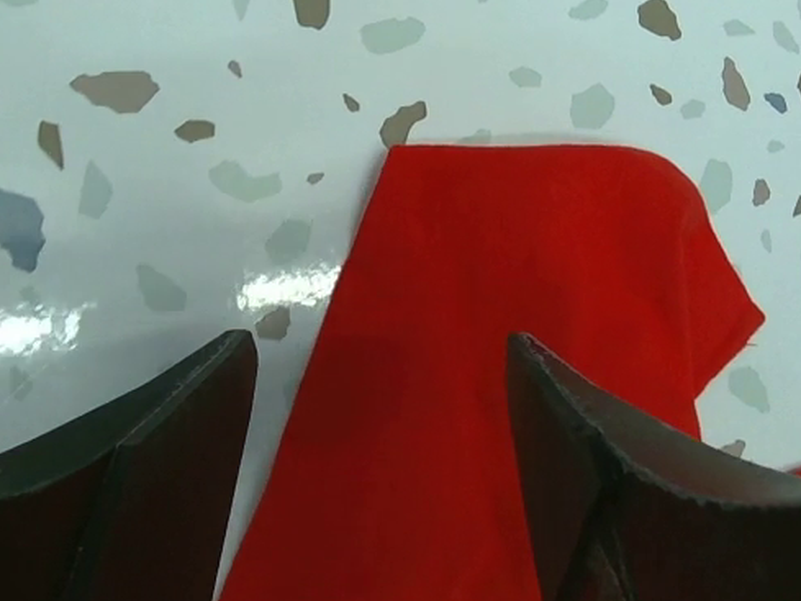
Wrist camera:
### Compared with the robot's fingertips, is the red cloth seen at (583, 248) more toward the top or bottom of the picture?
top

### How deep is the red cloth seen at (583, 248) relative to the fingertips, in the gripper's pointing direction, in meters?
0.053 m

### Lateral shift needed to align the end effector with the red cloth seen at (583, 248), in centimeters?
6.3 cm right

